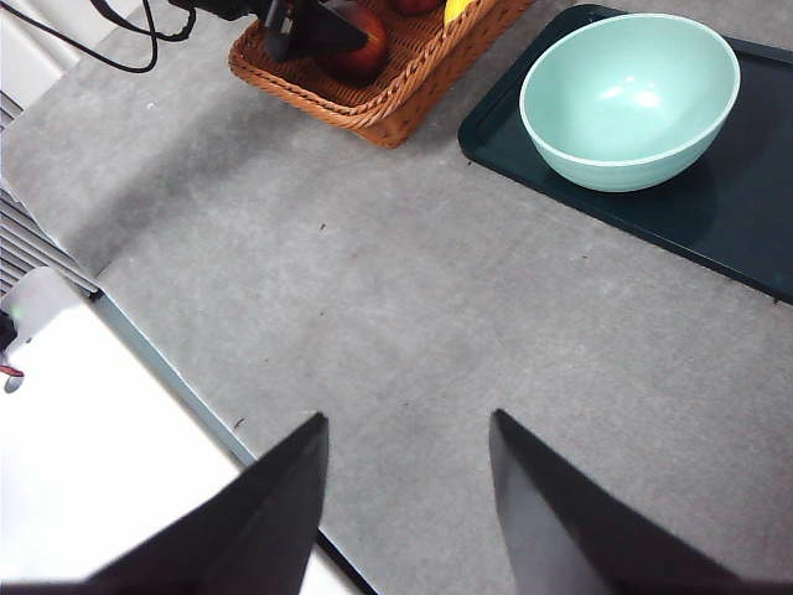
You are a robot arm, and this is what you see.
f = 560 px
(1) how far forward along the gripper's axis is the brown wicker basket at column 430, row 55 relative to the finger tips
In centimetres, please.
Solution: 32
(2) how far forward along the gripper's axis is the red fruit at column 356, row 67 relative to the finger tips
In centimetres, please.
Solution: 39
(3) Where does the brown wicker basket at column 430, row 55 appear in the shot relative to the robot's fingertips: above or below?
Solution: above
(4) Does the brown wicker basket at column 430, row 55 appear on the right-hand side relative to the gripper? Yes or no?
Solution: yes
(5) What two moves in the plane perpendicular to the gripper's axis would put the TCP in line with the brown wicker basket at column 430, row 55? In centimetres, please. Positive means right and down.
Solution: 2, -9
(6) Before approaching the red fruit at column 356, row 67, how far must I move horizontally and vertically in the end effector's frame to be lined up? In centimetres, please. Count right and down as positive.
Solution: -4, -8
